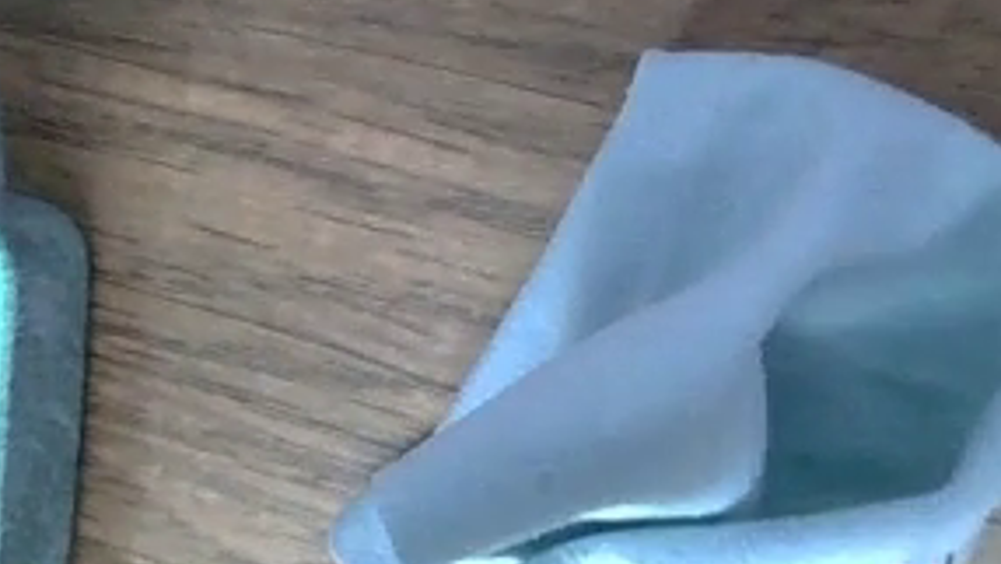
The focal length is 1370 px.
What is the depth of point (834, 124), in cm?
11.9
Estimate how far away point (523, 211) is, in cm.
15.0
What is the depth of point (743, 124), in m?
0.123
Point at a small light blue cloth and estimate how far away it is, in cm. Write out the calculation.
Position in the image: (803, 334)
Endpoints: (525, 287), (968, 549)
Apparent size = sqrt((968 - 525)**2 + (549 - 287)**2) = 515 px
Physical size ~ 4.5 cm
Depth = focal length * physical size / apparent size = 1370 * 4.5 / 515 = 12.0 cm
